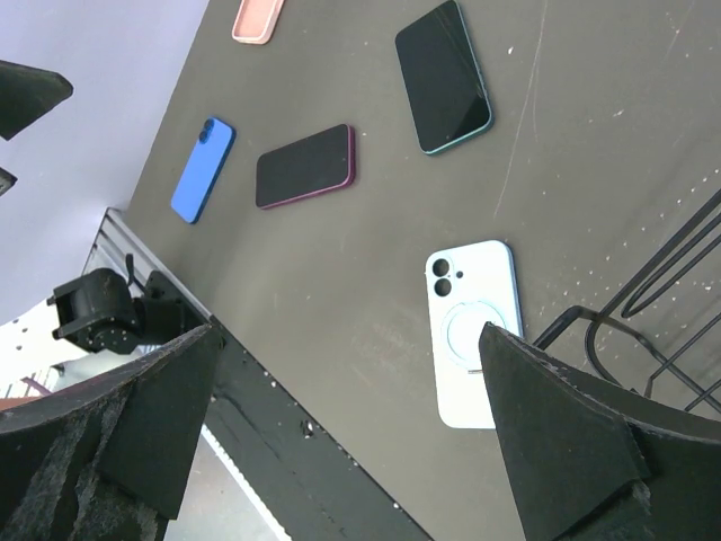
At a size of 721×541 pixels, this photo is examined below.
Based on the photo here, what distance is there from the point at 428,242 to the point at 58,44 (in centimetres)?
60.8

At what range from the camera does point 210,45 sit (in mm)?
662

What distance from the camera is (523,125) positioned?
0.374 m

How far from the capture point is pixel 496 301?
35.8cm

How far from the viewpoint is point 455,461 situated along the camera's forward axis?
37.2 cm

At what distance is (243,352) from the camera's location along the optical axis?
53.5 cm

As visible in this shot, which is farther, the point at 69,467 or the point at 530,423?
the point at 530,423

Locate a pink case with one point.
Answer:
(258, 17)

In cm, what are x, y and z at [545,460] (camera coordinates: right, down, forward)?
(4.2, 4.2, 10.0)

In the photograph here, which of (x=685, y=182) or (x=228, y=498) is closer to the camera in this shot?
(x=685, y=182)

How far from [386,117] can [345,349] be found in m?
0.243

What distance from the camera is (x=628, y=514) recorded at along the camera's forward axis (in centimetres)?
7.1

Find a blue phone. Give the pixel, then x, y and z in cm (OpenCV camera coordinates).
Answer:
(203, 169), at (-22.2, -14.8, 62.1)

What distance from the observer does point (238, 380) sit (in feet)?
1.740

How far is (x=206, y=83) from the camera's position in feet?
2.143

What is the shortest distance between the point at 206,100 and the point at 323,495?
55.4 centimetres

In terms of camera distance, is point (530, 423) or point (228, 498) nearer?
point (530, 423)

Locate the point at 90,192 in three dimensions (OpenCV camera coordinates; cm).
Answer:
(-45.8, -13.9, 74.2)

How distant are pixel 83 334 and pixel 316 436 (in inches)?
10.98
